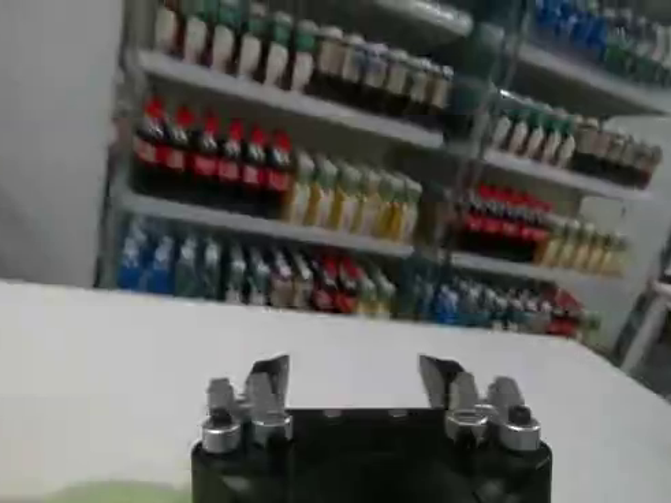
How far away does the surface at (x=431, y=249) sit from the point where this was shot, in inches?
56.4
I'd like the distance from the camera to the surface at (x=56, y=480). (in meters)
0.287
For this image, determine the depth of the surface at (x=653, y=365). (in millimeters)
2943
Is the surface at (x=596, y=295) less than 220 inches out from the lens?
Yes.
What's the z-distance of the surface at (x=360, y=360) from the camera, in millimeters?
545
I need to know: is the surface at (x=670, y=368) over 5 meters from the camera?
No.
